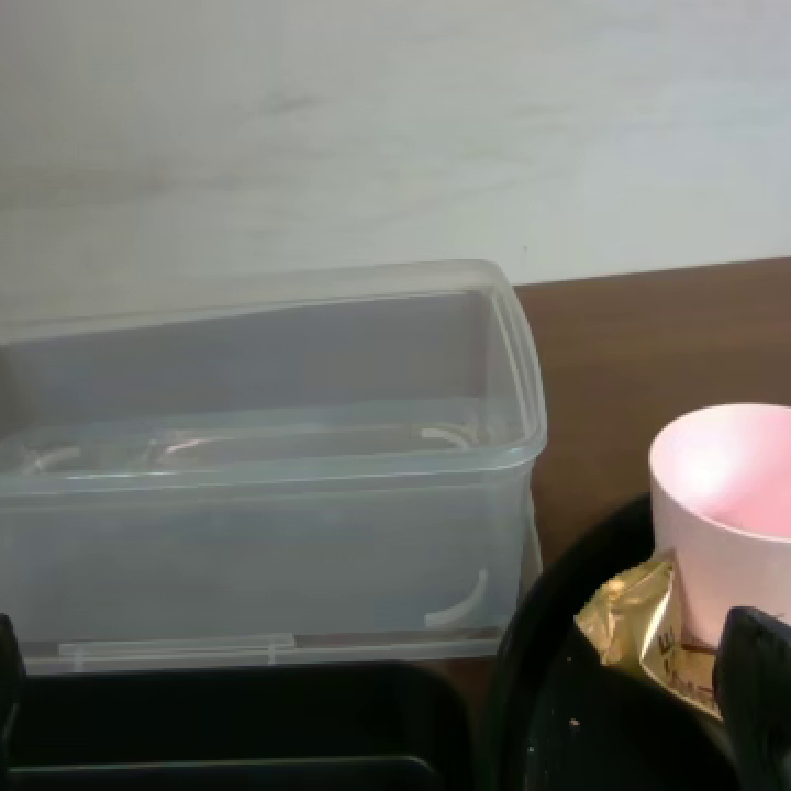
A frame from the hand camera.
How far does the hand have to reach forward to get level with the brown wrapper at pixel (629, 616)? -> About 11 cm.
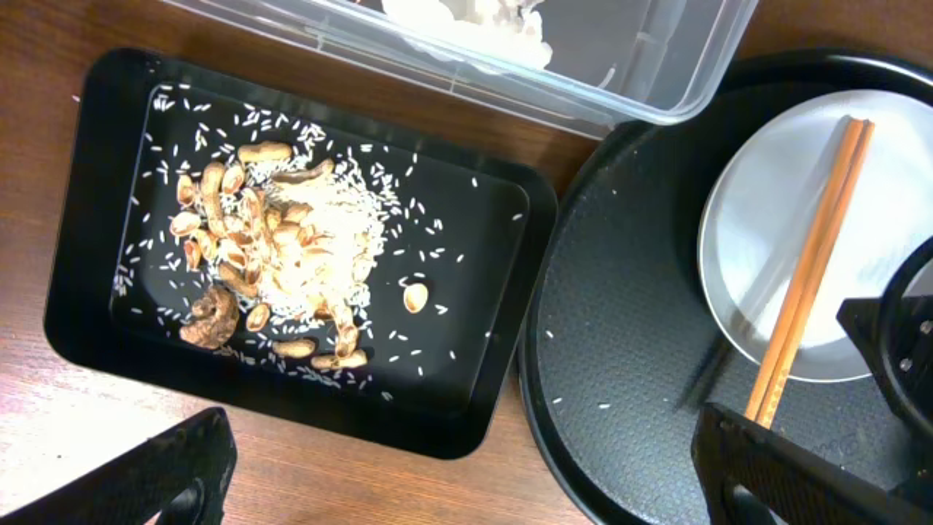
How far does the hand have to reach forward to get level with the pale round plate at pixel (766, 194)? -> About 23 cm.
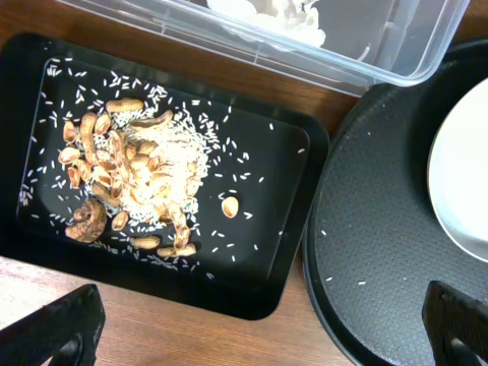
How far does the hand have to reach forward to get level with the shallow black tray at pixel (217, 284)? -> About 18 cm.
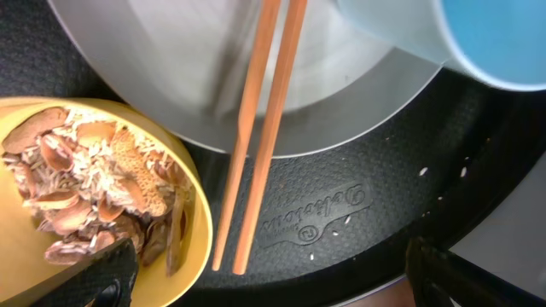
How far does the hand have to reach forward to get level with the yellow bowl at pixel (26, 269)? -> About 3 cm.
